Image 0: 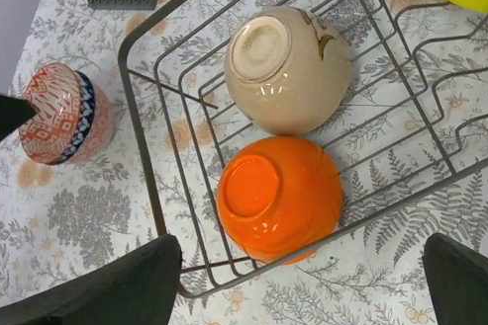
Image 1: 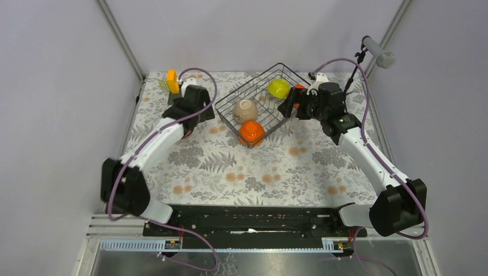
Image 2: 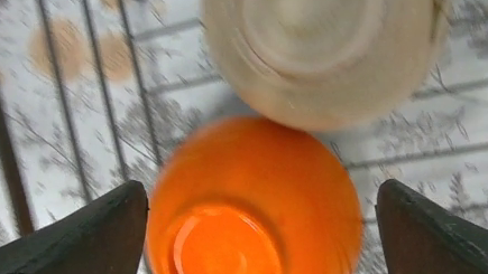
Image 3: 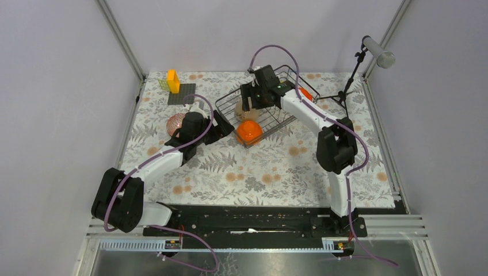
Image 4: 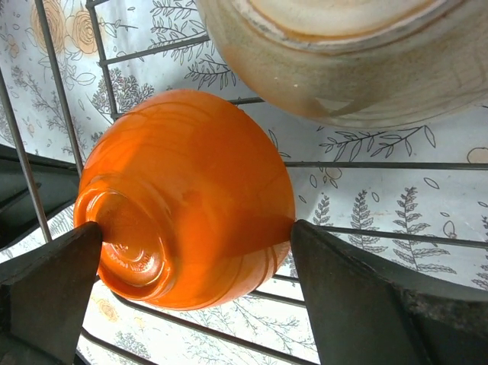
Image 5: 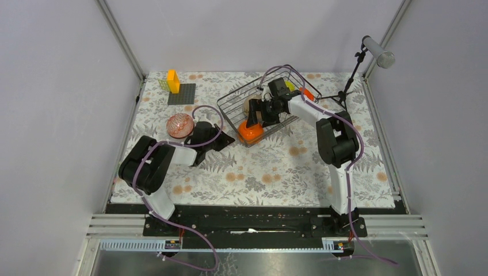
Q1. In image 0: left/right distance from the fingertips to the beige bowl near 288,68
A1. left: 1.2 cm

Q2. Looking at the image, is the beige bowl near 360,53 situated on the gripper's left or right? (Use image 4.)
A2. right

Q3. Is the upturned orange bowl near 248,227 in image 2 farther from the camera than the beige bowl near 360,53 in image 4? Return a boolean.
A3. true

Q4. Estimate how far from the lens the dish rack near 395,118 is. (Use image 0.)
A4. approx. 38.4 cm

